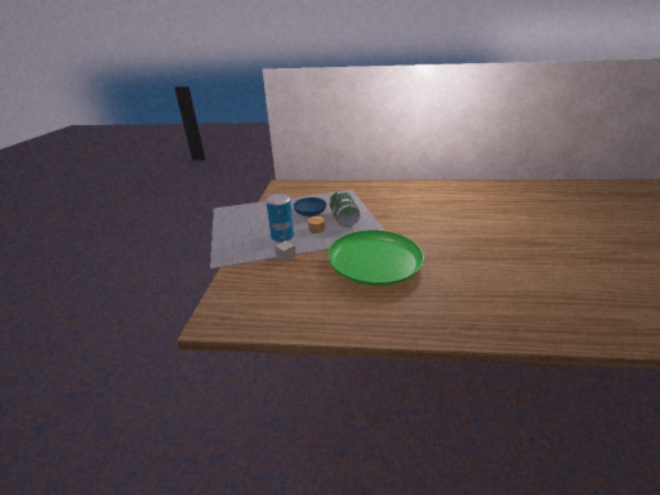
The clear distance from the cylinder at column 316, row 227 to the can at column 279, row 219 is 1.9 inches.
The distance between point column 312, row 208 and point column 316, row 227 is 6.4 inches.
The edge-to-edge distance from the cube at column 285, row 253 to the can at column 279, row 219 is 2.0 inches.
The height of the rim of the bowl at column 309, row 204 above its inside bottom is 1.1 inches.
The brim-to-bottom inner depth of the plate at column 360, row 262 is 0.8 inches.
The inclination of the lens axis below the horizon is 32 degrees.
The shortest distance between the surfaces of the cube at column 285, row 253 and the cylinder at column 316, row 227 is 4.6 inches.
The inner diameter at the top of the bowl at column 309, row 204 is 4.1 inches.
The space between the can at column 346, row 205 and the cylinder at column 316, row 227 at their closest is 1.3 inches.
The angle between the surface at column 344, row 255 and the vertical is 89 degrees.
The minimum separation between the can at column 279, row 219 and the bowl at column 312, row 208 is 3.1 inches.
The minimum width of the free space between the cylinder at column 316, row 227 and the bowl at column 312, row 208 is 1.4 inches.
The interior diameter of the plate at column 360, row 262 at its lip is 9.1 inches.
